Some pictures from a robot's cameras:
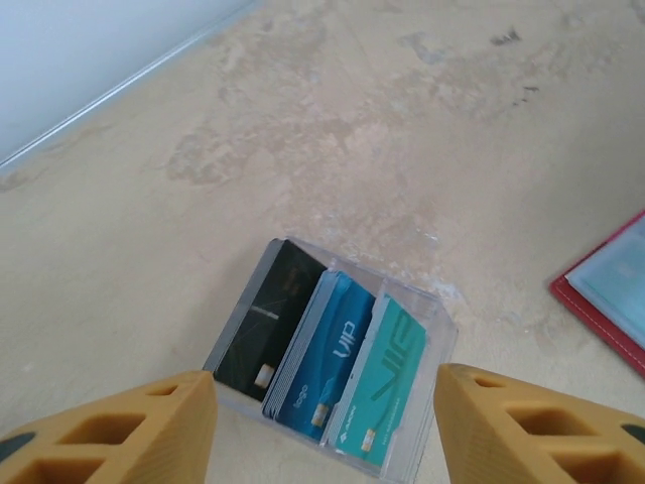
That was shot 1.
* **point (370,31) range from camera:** 431 mm
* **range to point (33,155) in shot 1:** 416 mm
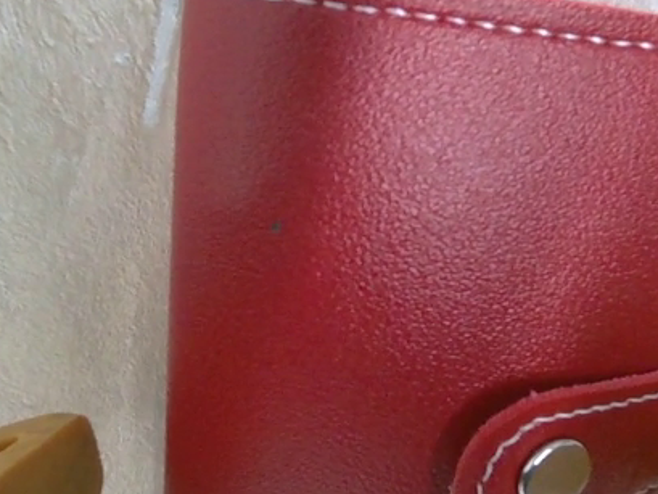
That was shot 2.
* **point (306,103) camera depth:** 65 mm
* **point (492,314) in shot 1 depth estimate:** 268 mm
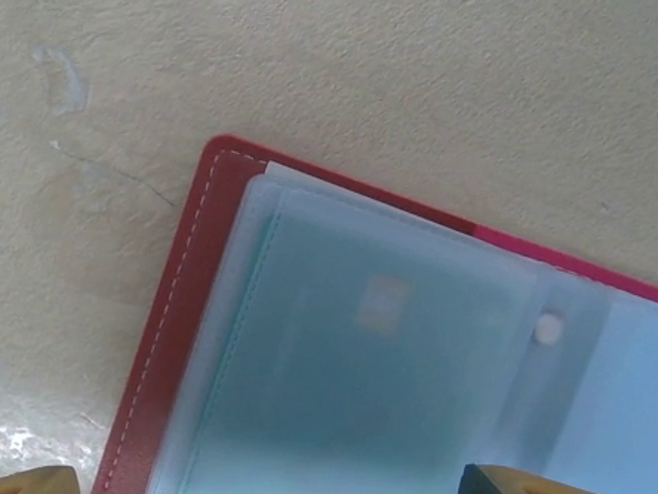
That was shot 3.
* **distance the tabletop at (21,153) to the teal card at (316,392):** 80 mm
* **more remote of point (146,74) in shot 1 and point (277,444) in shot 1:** Point (146,74) in shot 1
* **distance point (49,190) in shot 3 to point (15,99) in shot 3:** 20 mm
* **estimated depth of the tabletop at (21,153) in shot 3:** 119 mm
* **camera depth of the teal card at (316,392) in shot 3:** 118 mm
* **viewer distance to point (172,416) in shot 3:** 118 mm
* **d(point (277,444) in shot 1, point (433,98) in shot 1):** 320 mm
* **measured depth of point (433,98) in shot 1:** 370 mm
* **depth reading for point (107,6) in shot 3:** 119 mm
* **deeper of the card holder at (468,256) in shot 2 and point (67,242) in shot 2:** Point (67,242) in shot 2
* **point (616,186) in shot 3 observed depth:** 130 mm
